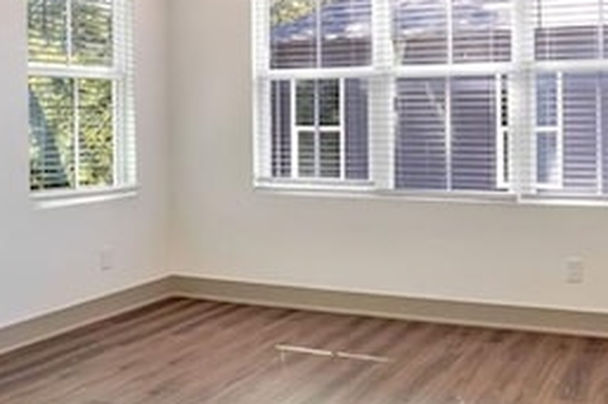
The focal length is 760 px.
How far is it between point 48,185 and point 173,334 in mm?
1145

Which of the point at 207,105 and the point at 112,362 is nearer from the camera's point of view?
the point at 112,362

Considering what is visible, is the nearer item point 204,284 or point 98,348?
point 98,348

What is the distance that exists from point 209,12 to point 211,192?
49.4 inches

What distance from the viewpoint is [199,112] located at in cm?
543

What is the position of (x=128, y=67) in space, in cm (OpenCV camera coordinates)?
(-115, -91, 518)

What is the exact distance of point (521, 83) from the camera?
4.36m

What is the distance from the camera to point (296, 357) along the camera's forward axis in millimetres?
4132

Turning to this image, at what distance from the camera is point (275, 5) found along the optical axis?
5156 mm

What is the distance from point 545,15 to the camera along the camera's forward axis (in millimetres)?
4266

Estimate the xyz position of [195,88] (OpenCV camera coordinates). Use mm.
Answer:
(-748, -810, 5432)

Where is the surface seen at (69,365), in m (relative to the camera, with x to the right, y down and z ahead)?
(-1.17, 0.82, 4.16)

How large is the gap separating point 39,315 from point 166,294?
44.3 inches

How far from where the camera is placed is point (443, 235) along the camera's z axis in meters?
4.67

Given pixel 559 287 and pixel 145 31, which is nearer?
pixel 559 287

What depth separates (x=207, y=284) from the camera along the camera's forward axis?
5.55 meters

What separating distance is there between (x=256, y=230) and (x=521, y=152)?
190 cm

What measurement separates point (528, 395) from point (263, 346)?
1533mm

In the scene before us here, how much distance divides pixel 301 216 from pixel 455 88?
1.34 m

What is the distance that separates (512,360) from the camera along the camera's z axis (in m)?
3.94

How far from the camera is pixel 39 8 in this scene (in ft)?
15.0
